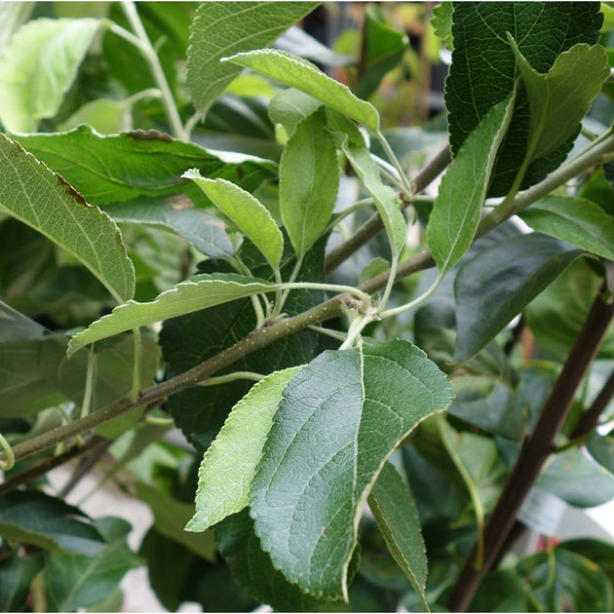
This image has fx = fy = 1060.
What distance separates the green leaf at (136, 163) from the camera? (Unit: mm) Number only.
328

